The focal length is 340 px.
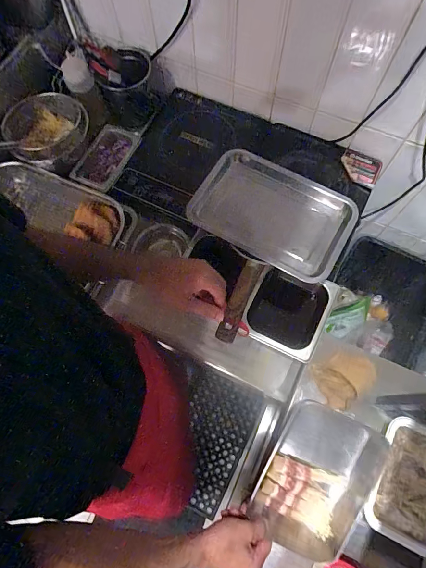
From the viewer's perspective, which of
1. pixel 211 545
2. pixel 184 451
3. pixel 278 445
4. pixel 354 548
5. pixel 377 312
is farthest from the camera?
pixel 377 312

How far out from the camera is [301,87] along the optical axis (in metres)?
0.782

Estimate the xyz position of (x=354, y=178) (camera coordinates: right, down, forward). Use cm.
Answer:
(33.4, -24.9, 81.2)

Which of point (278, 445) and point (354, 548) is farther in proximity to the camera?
point (354, 548)

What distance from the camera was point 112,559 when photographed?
436mm

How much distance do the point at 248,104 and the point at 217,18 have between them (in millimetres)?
195

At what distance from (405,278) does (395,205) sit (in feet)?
1.063

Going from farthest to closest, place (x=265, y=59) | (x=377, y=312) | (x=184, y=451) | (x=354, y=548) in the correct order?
(x=377, y=312), (x=184, y=451), (x=265, y=59), (x=354, y=548)

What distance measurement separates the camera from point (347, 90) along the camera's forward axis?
73.8cm

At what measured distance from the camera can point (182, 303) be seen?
77.4 centimetres

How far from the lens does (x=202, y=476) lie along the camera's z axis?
2.871ft

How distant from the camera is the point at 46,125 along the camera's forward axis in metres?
0.893

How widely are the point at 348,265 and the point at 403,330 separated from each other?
328 mm

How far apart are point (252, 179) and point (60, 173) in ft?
1.530

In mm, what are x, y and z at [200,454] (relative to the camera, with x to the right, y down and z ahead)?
(-32, 445, 898)

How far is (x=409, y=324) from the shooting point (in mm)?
1262

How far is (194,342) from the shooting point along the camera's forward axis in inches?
29.43

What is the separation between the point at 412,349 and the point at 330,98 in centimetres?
97.3

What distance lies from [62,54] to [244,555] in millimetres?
1101

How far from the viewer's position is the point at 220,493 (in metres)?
0.855

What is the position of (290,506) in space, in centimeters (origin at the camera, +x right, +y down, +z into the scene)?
(12.6, 36.0, 55.7)
